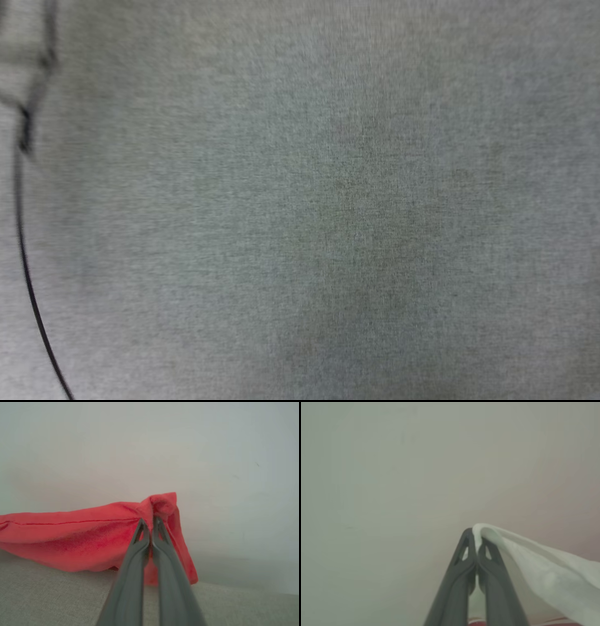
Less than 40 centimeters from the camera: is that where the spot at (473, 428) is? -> yes
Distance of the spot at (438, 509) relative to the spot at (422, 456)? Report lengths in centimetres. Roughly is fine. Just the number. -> 9
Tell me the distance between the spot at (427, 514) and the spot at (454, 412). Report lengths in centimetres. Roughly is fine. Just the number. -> 16
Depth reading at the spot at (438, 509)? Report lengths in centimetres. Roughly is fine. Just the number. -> 34
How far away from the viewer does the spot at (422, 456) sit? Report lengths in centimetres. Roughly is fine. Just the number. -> 31
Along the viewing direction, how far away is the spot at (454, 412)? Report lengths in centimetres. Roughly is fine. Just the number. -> 29
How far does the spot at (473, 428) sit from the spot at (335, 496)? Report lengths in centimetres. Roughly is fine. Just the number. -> 22
